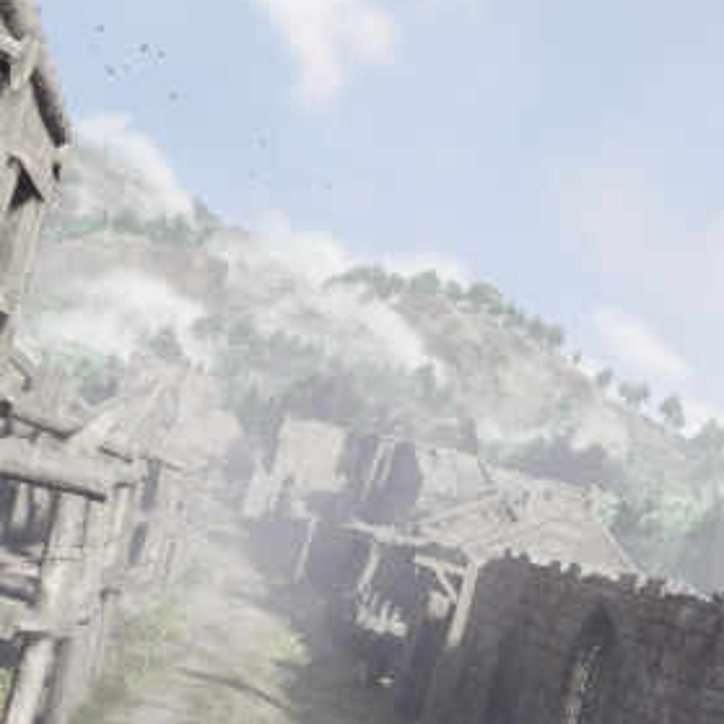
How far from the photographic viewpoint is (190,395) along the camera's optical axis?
187 feet

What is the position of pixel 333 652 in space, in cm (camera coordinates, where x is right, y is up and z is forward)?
(-99, -1138, 3166)

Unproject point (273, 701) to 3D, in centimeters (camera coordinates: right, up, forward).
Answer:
(-211, -851, 2032)

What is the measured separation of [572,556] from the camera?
30.9 m

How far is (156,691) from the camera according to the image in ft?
60.9

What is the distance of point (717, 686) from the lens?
11.7 metres

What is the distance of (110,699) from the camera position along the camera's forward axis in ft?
56.9

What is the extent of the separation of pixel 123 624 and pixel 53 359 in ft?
126

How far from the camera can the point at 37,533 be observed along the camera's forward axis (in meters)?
20.5

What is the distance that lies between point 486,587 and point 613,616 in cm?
643

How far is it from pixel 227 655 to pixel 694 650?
15590 mm

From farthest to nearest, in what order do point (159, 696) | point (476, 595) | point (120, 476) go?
point (476, 595)
point (159, 696)
point (120, 476)

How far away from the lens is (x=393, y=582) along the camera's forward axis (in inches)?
1467

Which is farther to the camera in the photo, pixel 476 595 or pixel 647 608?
pixel 476 595

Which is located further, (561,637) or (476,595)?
(476,595)

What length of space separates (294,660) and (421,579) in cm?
815

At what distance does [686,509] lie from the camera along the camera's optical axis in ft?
134

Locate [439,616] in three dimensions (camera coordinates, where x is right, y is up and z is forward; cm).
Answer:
(240, -768, 2421)

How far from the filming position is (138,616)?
2724 centimetres

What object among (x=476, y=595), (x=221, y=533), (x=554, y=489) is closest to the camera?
(x=476, y=595)

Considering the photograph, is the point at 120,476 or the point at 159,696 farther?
the point at 159,696

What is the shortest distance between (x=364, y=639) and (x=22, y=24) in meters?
32.4

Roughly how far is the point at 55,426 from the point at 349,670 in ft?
54.2
